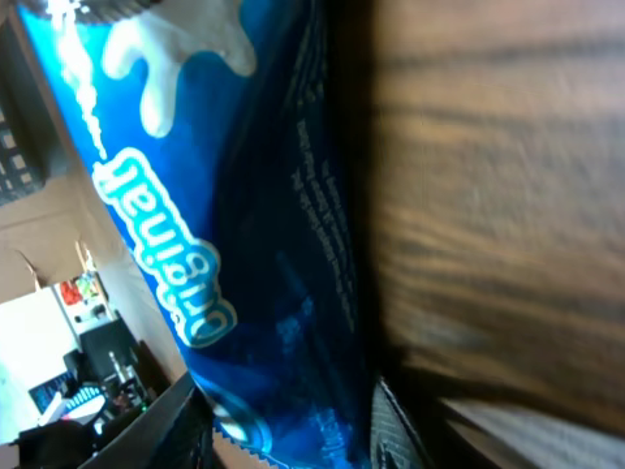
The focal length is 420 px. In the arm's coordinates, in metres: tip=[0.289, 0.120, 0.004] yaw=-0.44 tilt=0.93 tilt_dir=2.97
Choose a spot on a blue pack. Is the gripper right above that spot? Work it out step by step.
Blue pack: pixel (186, 82)
Spot straight below the gripper: (290, 387)
Offset right in the image ≈ -0.007 m
Offset up in the image ≈ 0.069 m
Image right, in the arm's axes = (cos(yaw), sin(yaw)) = (cos(-0.44), sin(-0.44)) = (0.905, -0.426)
Image up, in the arm's axes = (-sin(yaw), cos(yaw)) = (0.426, 0.905)
Move = offset right * image right + offset up * image up = -0.007 * (0.905, -0.426) + 0.069 * (0.426, 0.905) = (0.023, 0.065) m
Goal = tip + move = (0.289, 0.120) + (0.023, 0.065) = (0.312, 0.185) m
Distance to move = sqrt(0.023^2 + 0.065^2) = 0.069 m
Lined up (within 0.02 m)? 0.069 >= 0.02, so no
